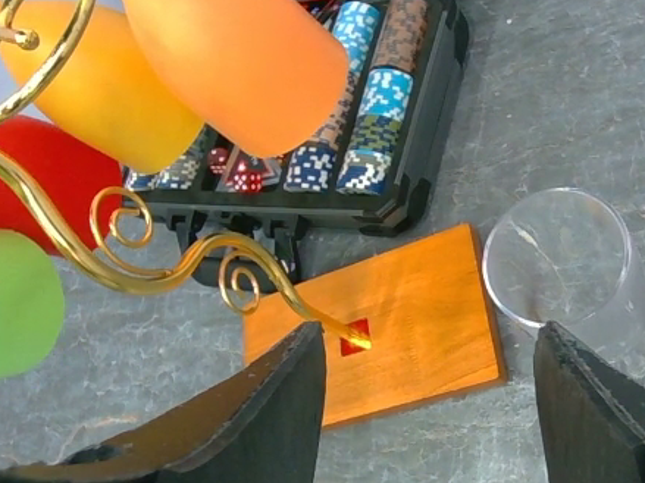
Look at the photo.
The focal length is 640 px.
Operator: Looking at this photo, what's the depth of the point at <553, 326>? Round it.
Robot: About 13 cm from the camera.
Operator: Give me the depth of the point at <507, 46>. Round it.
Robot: Close to 53 cm.
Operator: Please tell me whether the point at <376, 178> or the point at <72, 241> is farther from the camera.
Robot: The point at <376, 178>, it's more distant.
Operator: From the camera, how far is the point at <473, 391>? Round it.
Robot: Maybe 43 cm.
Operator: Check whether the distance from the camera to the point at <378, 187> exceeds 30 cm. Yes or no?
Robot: yes
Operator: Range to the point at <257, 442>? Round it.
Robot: The depth is 9 cm.
